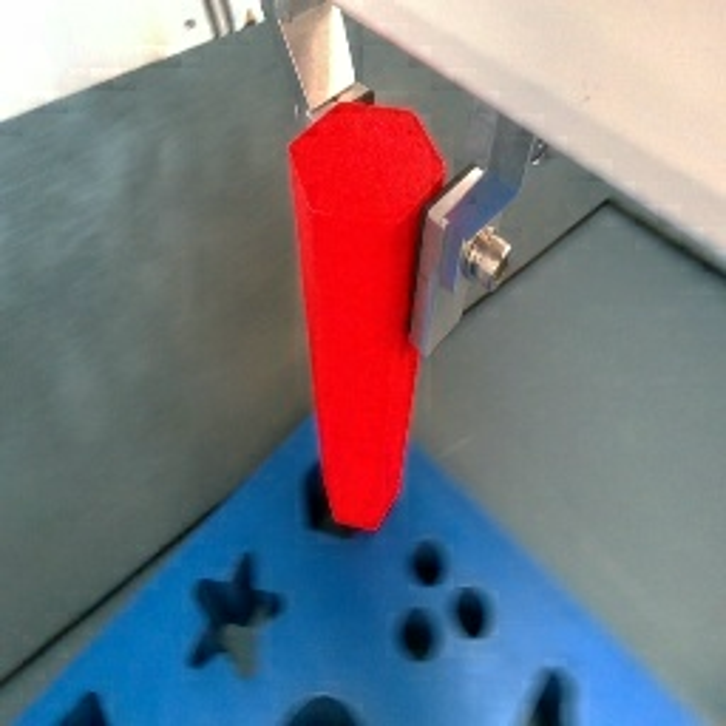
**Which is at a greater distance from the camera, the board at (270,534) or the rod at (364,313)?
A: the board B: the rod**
A

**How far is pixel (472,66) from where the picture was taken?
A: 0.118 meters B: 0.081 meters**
B

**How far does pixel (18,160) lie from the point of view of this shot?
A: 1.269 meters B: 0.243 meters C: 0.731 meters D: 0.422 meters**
B

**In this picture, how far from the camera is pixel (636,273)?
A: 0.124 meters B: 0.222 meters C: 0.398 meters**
C

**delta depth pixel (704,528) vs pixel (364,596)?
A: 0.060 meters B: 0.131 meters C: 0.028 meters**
A

